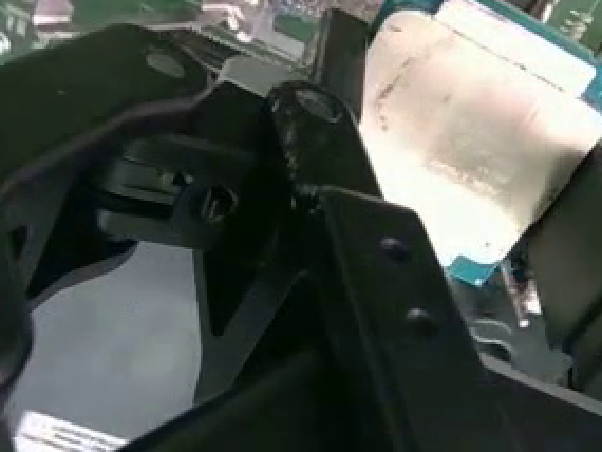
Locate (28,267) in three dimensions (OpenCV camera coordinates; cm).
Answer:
(-2.9, 0.4, 9.6)

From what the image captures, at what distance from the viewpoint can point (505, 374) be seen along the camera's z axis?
91mm

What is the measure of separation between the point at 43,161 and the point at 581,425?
63 millimetres

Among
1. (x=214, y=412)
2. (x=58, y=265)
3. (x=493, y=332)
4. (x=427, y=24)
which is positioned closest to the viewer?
(x=214, y=412)

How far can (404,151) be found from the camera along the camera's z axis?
0.143 m

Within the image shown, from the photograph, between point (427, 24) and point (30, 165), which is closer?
point (30, 165)

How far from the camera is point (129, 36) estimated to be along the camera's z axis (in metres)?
0.111

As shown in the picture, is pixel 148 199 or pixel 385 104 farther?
pixel 385 104

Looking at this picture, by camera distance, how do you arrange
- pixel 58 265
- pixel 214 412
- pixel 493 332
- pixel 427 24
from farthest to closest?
pixel 493 332 → pixel 427 24 → pixel 58 265 → pixel 214 412

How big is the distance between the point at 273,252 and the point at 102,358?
12.6 cm

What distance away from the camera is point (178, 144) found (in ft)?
0.344

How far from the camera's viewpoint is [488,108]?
0.455 feet

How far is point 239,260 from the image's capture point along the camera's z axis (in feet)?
0.366

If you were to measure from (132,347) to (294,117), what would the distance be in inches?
4.96

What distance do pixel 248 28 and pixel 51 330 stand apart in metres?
0.097

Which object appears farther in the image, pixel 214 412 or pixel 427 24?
pixel 427 24

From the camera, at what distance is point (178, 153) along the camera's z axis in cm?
10.5

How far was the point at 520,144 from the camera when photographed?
0.142m

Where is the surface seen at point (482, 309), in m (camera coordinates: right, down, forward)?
(0.062, 0.028, 0.283)

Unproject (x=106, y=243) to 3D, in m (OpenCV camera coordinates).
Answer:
(-0.023, 0.002, 0.105)

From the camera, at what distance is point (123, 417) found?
8.08 inches

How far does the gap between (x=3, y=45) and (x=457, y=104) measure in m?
0.169

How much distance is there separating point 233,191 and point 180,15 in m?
0.147
